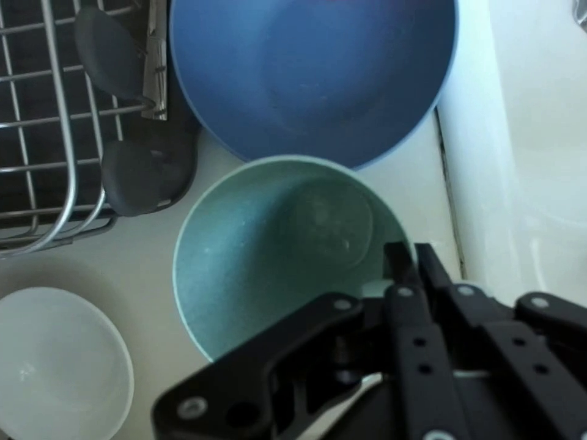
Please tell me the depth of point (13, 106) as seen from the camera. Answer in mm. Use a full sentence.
Measured from the camera, point (13, 106) is 325 millimeters away.
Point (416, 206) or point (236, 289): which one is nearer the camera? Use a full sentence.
Weighing point (416, 206) against point (236, 289) for camera distance, the nearer is point (236, 289).
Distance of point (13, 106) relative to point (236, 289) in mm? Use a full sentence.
The segment joining point (236, 289) and point (13, 106) has a length of 229 millimeters.
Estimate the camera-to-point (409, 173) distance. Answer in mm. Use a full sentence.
From the lens, point (409, 173) is about 320 millimeters away.
